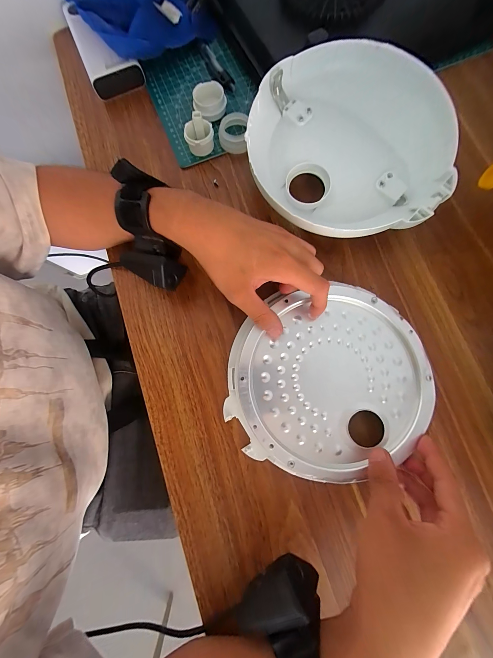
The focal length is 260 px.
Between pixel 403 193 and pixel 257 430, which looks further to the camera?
pixel 403 193

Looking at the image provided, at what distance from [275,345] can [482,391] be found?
0.724 ft

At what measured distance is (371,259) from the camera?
0.295 m

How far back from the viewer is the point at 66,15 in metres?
0.365

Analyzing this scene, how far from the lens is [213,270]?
22.2 centimetres

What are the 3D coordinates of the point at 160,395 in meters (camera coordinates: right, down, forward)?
(-0.091, 0.071, 0.272)

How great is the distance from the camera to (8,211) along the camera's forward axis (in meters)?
0.244

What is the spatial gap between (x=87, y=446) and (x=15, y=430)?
96 mm

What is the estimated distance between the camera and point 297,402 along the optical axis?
0.250 metres

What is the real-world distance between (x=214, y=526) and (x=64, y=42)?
675mm

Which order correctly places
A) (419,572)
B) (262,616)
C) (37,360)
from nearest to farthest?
(419,572) < (262,616) < (37,360)

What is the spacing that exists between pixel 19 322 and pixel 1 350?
0.035 m

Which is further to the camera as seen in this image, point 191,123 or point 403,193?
point 191,123

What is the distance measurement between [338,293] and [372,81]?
0.754 ft

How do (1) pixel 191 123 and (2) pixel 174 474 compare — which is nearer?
(2) pixel 174 474

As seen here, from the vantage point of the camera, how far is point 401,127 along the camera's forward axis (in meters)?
0.279

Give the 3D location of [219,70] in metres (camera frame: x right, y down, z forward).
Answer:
(-0.036, -0.342, 0.341)

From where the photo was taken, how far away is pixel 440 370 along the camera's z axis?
0.883 ft

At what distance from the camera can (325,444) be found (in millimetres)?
243

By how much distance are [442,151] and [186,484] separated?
1.406 ft

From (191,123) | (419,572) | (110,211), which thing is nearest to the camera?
(419,572)

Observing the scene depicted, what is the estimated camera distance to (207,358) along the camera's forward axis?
0.279 m

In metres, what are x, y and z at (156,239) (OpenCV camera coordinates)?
(-0.085, -0.085, 0.243)
